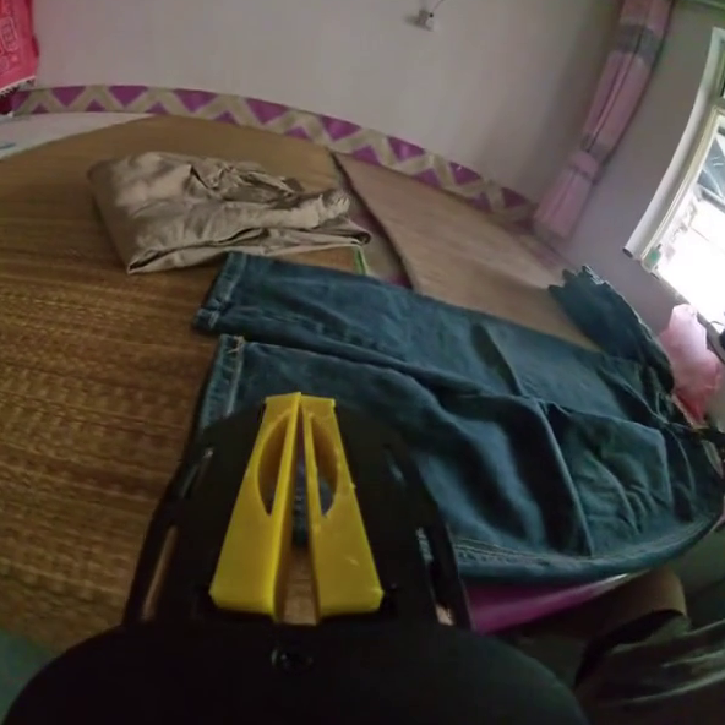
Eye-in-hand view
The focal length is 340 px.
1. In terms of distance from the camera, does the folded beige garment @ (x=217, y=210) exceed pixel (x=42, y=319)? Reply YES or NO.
YES.
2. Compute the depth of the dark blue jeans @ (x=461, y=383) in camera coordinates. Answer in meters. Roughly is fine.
Around 0.51 meters.
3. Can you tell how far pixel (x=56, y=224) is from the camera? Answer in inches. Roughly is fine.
Around 17 inches.
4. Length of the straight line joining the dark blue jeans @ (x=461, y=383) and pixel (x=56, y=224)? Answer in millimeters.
Around 752 millimeters.
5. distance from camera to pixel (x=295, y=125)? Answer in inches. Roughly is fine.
Around 80 inches.
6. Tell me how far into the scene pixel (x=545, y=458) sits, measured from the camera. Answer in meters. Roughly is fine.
Around 0.46 meters.
